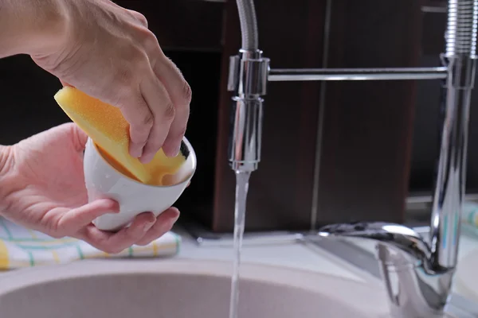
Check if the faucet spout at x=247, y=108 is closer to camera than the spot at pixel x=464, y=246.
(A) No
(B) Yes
B
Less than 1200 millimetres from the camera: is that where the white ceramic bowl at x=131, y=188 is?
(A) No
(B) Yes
B
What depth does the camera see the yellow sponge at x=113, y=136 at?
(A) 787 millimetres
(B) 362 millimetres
A
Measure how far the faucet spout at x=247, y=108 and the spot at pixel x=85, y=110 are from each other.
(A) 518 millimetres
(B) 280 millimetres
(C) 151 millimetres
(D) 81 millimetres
C
